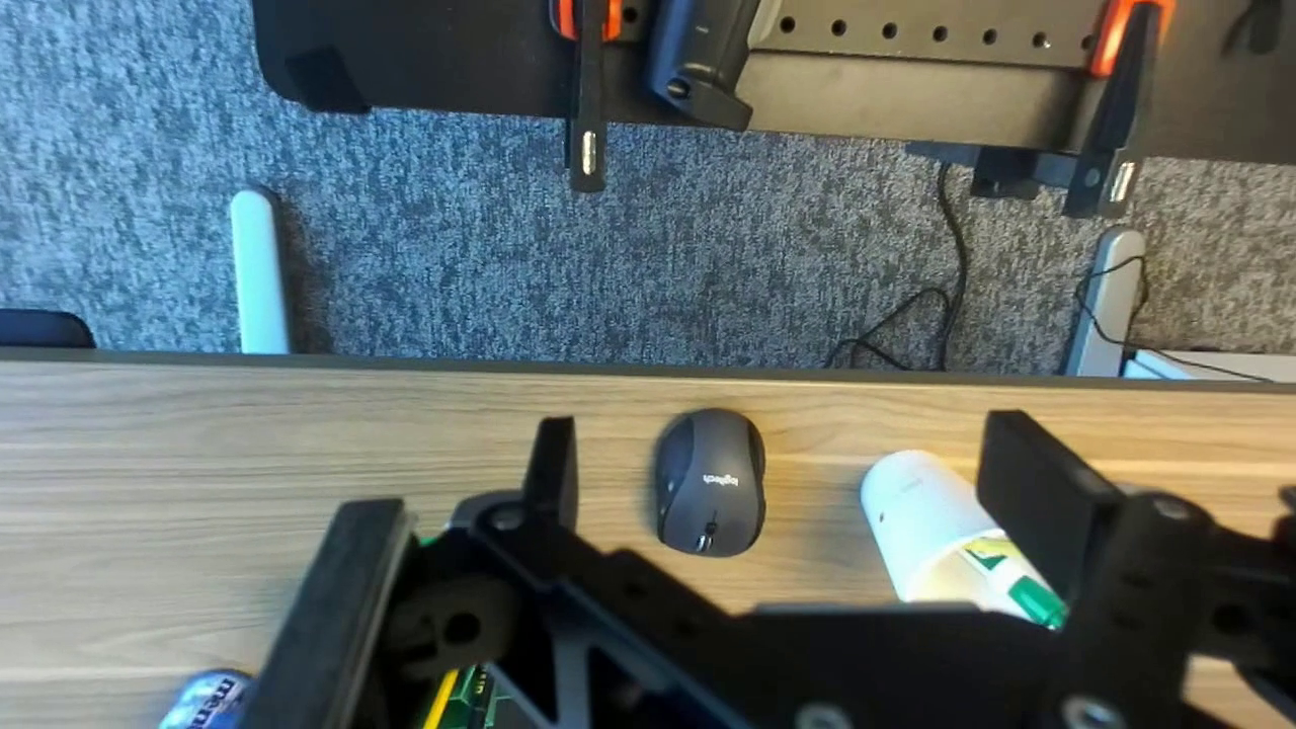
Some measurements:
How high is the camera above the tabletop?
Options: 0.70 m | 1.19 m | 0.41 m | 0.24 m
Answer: 0.41 m
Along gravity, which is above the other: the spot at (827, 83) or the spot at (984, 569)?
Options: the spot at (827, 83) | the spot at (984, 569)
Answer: the spot at (984, 569)
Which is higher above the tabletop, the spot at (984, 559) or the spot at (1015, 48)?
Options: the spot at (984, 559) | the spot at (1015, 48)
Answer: the spot at (984, 559)
